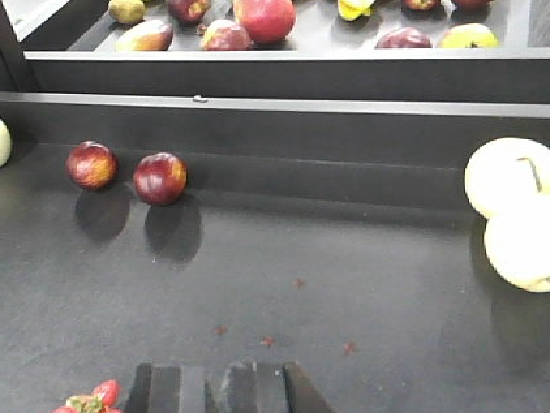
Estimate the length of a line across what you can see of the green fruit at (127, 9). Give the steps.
Real span ≈ 6.9 cm
Endpoints: (108, 9), (145, 9)
Span in the image = 145 − 108 = 37 px
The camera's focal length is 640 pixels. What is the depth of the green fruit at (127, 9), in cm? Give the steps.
Distance from the camera = focal length × real span ÷ span in the image = 640 × 6.9 ÷ 37 = 119.4 cm
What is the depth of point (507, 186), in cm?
59.9
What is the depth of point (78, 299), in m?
0.69
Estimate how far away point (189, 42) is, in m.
1.11
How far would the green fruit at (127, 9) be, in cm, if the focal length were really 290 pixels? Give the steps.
Distance from the camera = focal length × real span ÷ span in the image = 290 × 6.9 ÷ 37 = 54.1 cm
